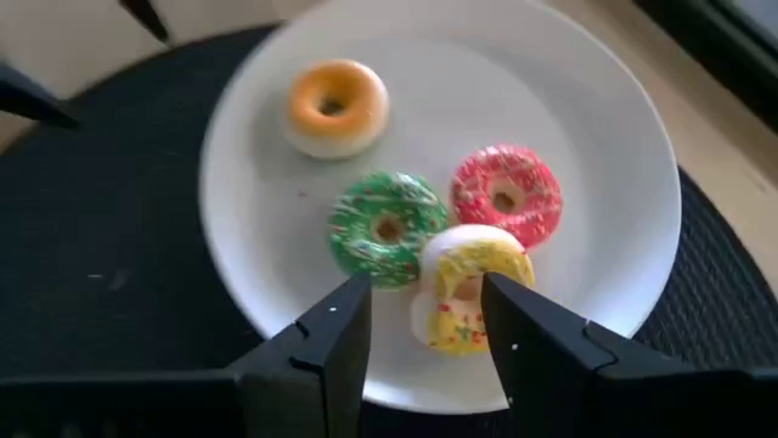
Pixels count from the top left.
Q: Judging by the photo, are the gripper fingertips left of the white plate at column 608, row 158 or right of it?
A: Left
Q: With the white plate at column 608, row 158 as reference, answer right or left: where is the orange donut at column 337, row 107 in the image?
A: Left
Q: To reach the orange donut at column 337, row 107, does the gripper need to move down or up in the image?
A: Up
